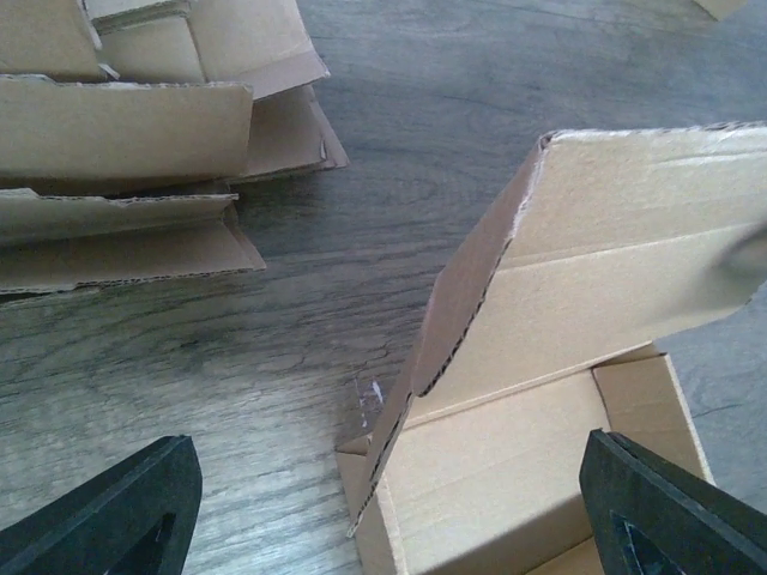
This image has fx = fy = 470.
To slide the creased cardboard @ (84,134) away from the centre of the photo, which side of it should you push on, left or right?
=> right
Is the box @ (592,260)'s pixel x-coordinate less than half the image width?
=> no
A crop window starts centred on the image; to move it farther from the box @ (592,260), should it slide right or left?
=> left
